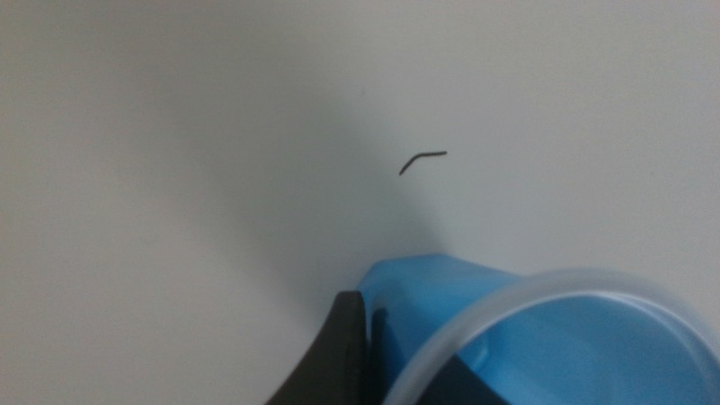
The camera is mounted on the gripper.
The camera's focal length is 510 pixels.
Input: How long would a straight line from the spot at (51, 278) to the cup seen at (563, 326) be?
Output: Roughly 149mm.
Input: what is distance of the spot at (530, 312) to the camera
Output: Its depth is about 152mm.
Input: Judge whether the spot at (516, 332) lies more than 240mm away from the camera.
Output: no
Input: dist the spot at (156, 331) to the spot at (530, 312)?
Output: Around 109mm.
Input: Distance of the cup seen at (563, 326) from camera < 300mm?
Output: yes
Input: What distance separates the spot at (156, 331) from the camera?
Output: I'd say 147mm.
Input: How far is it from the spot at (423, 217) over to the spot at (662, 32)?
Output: About 92mm, straight-line.
